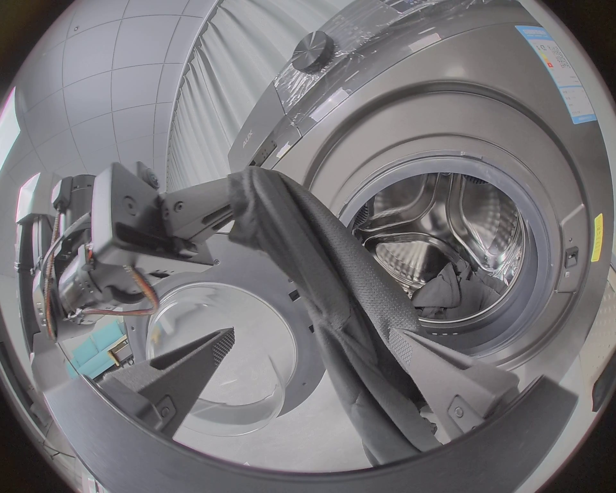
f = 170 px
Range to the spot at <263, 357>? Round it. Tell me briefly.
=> From the lens, the spot at <263, 357> is about 28 cm away.
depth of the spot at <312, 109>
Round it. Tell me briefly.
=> Along the camera's viewing axis, the spot at <312, 109> is 18 cm out.
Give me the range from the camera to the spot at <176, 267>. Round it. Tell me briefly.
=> The camera sees the spot at <176, 267> at a depth of 10 cm.
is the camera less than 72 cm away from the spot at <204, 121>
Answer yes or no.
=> No
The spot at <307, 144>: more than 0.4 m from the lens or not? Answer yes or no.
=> No
